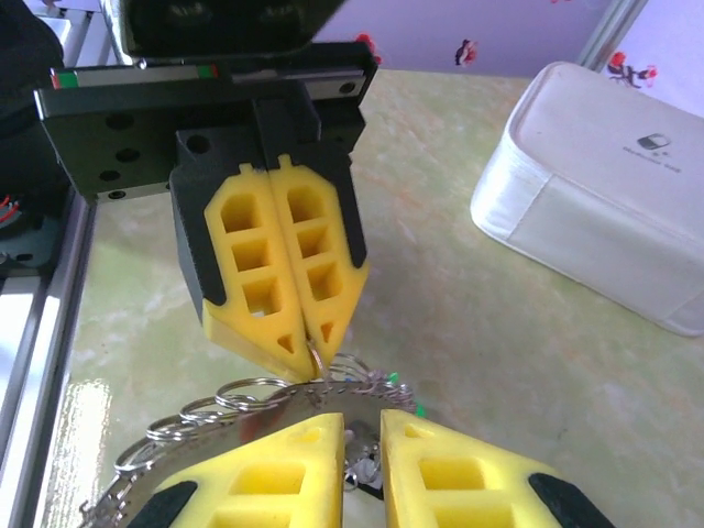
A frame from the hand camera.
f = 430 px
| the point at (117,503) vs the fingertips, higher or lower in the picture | Lower. |
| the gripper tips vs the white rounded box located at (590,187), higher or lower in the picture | Lower. |
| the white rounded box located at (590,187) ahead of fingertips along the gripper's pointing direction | 0.278 metres. |
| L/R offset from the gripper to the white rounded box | Right: 0.193 metres. |
